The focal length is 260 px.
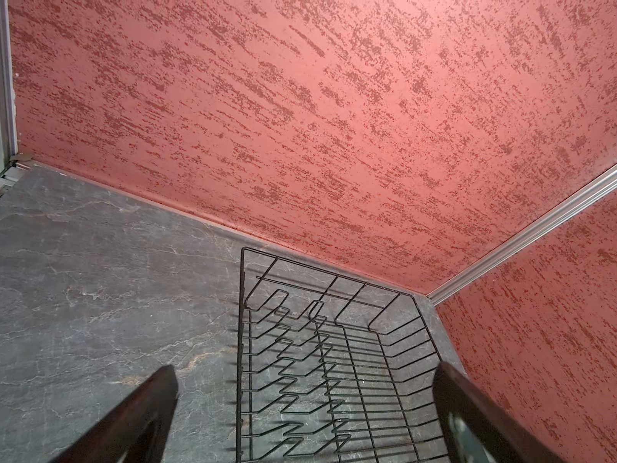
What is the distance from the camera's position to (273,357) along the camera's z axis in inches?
18.25

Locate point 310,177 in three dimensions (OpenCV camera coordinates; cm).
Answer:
(0.3, -10.9, 55.4)

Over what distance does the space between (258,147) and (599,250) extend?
2.935 feet

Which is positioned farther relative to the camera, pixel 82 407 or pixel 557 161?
pixel 557 161

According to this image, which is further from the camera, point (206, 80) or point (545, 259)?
point (545, 259)

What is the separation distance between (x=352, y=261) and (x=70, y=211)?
647mm

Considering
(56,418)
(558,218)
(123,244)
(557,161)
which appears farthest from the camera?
(558,218)

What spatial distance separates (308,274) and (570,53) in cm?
63.5

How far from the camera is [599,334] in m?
0.647

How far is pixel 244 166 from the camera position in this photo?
1.701 ft

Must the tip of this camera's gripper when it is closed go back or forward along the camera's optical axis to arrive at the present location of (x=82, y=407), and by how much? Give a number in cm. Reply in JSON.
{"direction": "forward", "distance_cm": 19.5}

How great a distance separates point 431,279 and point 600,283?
0.405 meters

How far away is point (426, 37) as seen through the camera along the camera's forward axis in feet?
1.323

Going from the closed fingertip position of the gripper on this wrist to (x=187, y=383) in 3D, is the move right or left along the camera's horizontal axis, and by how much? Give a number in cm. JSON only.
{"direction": "left", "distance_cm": 16.9}

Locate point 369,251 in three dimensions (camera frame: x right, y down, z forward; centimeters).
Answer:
(17.8, 5.4, 76.4)

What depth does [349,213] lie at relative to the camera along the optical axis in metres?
0.645

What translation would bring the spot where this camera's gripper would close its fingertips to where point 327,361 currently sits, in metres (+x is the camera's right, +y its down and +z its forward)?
(0.039, 0.196, 0.433)

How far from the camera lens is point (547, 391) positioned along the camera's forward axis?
0.692 metres

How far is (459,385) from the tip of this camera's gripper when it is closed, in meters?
0.050

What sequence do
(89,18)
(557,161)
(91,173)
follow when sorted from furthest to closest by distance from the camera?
(557,161) → (91,173) → (89,18)

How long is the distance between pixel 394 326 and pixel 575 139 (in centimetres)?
59.1

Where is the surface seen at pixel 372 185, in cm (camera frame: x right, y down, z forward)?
(14.6, -9.8, 59.5)

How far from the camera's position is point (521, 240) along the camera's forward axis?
81.5 centimetres

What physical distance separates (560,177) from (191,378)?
930 millimetres

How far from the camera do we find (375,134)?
0.506 m

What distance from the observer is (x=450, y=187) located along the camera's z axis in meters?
0.633

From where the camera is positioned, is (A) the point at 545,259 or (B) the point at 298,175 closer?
(B) the point at 298,175
